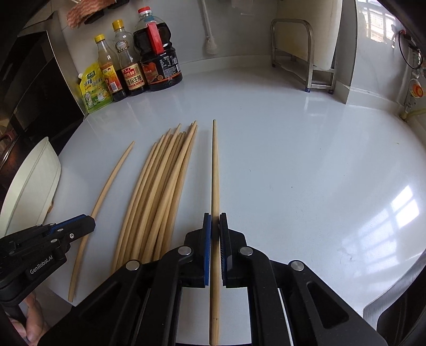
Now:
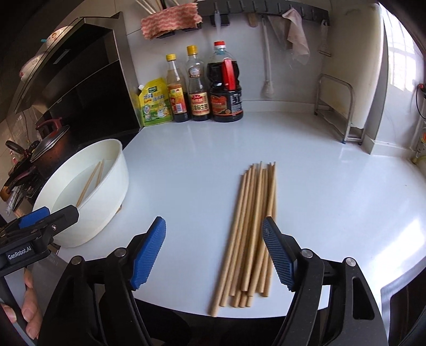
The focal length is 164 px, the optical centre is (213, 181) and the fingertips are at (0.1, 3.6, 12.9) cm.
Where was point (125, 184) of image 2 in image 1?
[53, 180]
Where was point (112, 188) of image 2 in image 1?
[36, 188]
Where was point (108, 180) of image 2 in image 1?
[31, 181]
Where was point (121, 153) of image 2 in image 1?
[46, 150]
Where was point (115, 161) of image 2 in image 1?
[39, 159]
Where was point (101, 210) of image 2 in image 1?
[31, 213]
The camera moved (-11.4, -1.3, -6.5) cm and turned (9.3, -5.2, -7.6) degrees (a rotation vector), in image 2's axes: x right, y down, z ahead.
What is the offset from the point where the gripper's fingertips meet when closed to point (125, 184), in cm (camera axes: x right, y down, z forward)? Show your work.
In image 1: (53, 180)
Lens distortion: too large to triangulate
Depth by eye ≈ 29.1 cm
Right of the camera ≈ -17.5 cm
Down from the camera ≈ 0.5 cm
Offset = (right, down, depth) − fingertips = (-17.5, 0.5, 29.1) − (0.1, 3.6, 12.9) = (-17.6, -3.1, 16.2) cm
If I closed now, would that point be between the fingertips? no
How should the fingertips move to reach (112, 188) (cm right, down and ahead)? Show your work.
In image 1: (36, 188)
Lens distortion: too large to triangulate
Depth by eye ≈ 23.9 cm
Right of the camera ≈ -17.2 cm
Down from the camera ≈ 1.1 cm
Offset = (right, down, depth) − fingertips = (-17.2, 1.1, 23.9) − (0.1, 3.6, 12.9) = (-17.3, -2.5, 11.0) cm
If I closed now, would that point be between the fingertips? no
